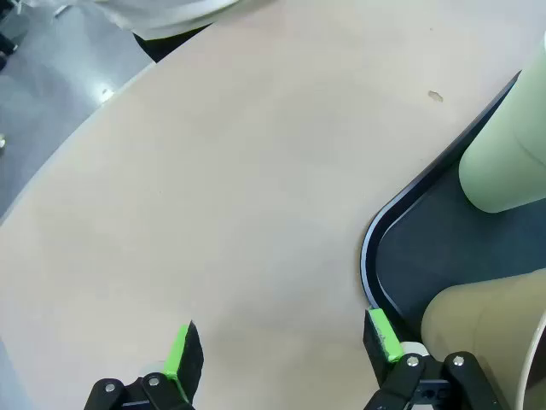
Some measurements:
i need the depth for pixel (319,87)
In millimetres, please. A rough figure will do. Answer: 276 mm.
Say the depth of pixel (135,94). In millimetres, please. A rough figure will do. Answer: 311 mm.
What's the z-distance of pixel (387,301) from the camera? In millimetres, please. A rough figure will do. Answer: 226 mm.
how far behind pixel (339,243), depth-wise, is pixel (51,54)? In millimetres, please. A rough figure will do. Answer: 1486 mm.
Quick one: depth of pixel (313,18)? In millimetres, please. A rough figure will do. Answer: 298 mm.
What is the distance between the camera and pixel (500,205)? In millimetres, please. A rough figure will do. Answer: 197 mm.
